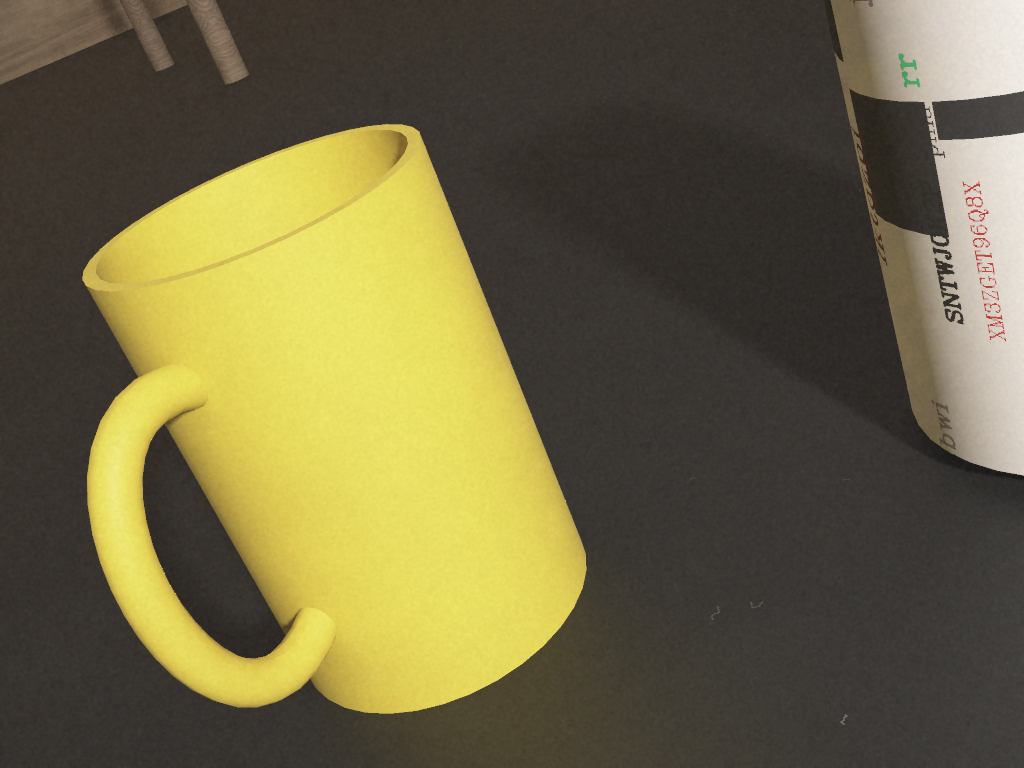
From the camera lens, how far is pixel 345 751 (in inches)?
10.22

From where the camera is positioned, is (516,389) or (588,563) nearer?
(516,389)

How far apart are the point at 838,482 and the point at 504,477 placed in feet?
0.285

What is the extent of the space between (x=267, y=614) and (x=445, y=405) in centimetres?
11.3

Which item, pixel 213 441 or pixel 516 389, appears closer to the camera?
pixel 213 441

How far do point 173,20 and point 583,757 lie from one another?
217.0cm

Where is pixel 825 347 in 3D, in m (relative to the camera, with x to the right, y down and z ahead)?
(0.093, -0.011, 0.339)

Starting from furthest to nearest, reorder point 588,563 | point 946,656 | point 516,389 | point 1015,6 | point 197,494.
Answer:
point 197,494 → point 588,563 → point 516,389 → point 946,656 → point 1015,6

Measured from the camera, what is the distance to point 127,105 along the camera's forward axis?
1.341 meters

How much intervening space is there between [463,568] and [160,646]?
6.6cm

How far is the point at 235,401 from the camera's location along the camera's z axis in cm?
22.6

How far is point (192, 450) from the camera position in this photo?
24.2 centimetres

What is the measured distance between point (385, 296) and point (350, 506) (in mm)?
45

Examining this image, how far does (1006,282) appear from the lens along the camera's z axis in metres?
0.228

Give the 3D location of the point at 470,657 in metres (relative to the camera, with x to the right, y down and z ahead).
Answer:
(-0.009, 0.062, 0.258)

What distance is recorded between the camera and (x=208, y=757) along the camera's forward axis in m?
0.274

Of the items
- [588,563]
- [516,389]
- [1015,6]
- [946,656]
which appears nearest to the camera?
[1015,6]

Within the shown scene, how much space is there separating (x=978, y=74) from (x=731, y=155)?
300 millimetres

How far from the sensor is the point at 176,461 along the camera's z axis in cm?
42.8

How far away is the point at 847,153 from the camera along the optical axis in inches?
18.16

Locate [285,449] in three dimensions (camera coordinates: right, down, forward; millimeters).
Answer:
(-45, 13, 230)

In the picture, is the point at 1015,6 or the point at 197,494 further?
the point at 197,494

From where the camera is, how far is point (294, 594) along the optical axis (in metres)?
0.254
